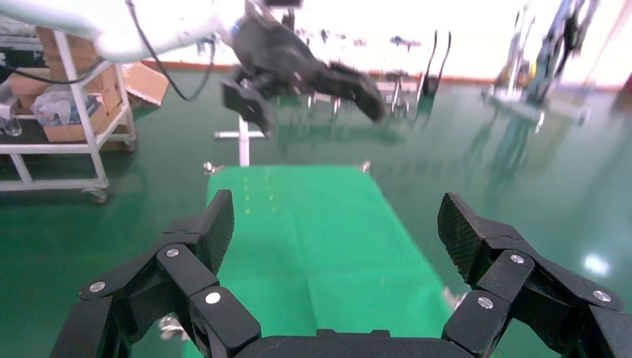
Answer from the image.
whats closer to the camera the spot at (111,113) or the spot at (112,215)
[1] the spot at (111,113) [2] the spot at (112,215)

[2] the spot at (112,215)

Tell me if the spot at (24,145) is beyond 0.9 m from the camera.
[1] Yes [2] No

[1] Yes

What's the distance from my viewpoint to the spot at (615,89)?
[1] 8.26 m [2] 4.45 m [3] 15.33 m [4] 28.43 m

[2] 4.45 m

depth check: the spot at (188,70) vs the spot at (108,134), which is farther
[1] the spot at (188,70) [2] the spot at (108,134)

[1] the spot at (188,70)

